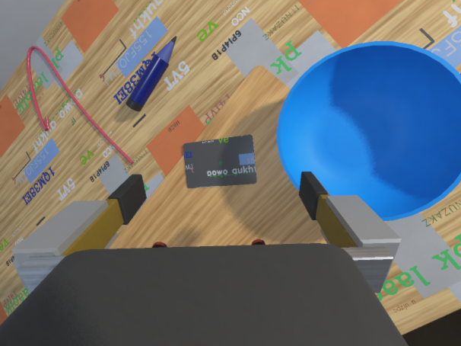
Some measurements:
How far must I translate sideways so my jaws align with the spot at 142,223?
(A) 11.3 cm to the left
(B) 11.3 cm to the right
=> A
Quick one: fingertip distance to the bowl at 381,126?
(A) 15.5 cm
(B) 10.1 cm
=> A
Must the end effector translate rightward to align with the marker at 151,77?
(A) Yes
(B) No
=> B
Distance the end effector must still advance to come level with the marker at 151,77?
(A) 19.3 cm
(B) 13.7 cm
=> B
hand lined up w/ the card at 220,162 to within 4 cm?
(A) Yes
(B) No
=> A
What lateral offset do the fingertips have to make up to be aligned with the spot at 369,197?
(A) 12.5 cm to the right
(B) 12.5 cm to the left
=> A
